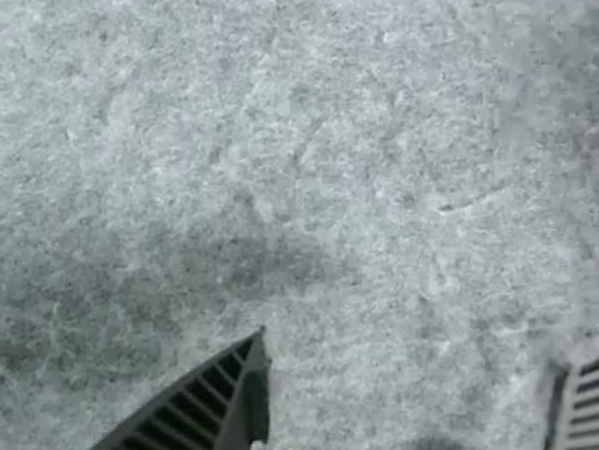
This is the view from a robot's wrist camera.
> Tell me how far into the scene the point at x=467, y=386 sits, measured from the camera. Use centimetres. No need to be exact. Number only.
19
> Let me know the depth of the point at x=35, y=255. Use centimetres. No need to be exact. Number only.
20
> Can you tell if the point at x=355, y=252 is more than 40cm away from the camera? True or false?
False
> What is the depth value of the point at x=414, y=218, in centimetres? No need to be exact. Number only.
21
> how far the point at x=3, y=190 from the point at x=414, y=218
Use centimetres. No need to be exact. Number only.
12
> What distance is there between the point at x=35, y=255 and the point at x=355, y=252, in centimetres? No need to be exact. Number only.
9
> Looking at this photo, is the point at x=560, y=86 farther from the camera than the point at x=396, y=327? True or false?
True
